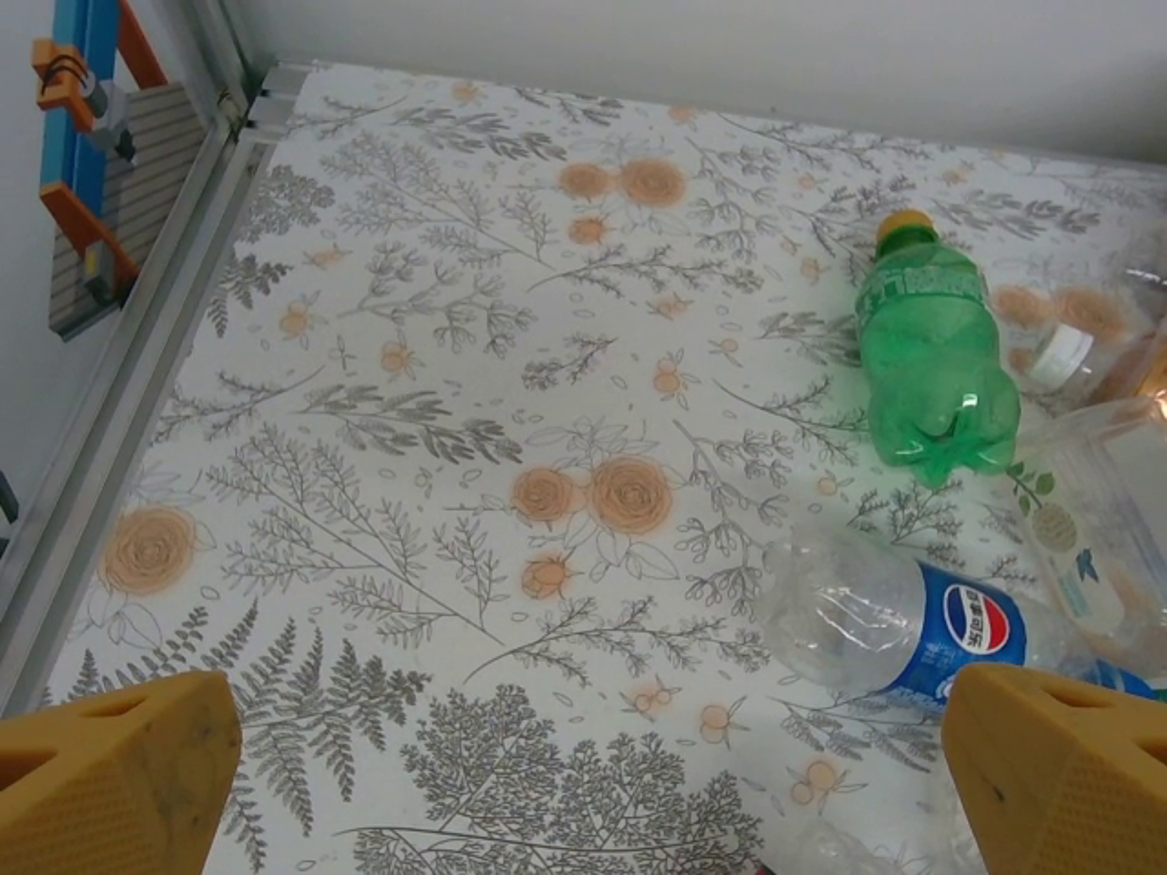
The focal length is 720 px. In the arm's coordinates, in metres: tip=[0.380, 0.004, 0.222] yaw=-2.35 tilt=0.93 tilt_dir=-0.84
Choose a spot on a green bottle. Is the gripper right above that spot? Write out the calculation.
Green bottle: pixel (945, 405)
Going straight down, the gripper lands at: (553, 780)
Offset right in the image ≈ 0.163 m
Offset up in the image ≈ 0.140 m
Image right, in the arm's axes = (cos(yaw), sin(yaw)) = (cos(-2.35), sin(-2.35)) = (-0.703, -0.711)
Image up, in the arm's axes = (-sin(yaw), cos(yaw)) = (0.711, -0.703)
Move = offset right × image right + offset up × image up = 0.163 × (-0.703, -0.711) + 0.140 × (0.711, -0.703) = (-0.015, -0.214) m
Target = tip + move = (0.380, 0.004) + (-0.015, -0.214) = (0.365, -0.210) m
Distance to move = √((-0.015)² + (-0.214)²) = 0.215 m
Lined up (within 0.02 m)? 0.215 ≥ 0.02, so no
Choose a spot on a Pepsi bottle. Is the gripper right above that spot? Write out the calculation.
Pepsi bottle: pixel (865, 618)
Going straight down, the gripper lands at: (553, 780)
Offset right in the image ≈ 0.112 m
Offset up in the image ≈ 0.050 m
Image right, in the arm's axes = (cos(yaw), sin(yaw)) = (cos(-2.35), sin(-2.35)) = (-0.703, -0.711)
Image up, in the arm's axes = (-sin(yaw), cos(yaw)) = (0.711, -0.703)
Move = offset right × image right + offset up × image up = 0.112 × (-0.703, -0.711) + 0.050 × (0.711, -0.703) = (-0.043, -0.115) m
Target = tip + move = (0.380, 0.004) + (-0.043, -0.115) = (0.337, -0.111) m
Distance to move = √((-0.043)² + (-0.115)²) = 0.123 m
Lined up (within 0.02 m)? 0.123 ≥ 0.02, so no
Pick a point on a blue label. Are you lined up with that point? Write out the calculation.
Blue label: pixel (974, 624)
Going straight down, the gripper lands at: (553, 780)
Offset right in the image ≈ 0.154 m
Offset up in the image ≈ 0.049 m
Image right, in the arm's axes = (cos(yaw), sin(yaw)) = (cos(-2.35), sin(-2.35)) = (-0.703, -0.711)
Image up, in the arm's axes = (-sin(yaw), cos(yaw)) = (0.711, -0.703)
Move = offset right × image right + offset up × image up = 0.154 × (-0.703, -0.711) + 0.049 × (0.711, -0.703) = (-0.073, -0.144) m
Target = tip + move = (0.380, 0.004) + (-0.073, -0.144) = (0.307, -0.140) m
Distance to move = √((-0.073)² + (-0.144)²) = 0.161 m
Lined up (within 0.02 m)? 0.161 ≥ 0.02, so no
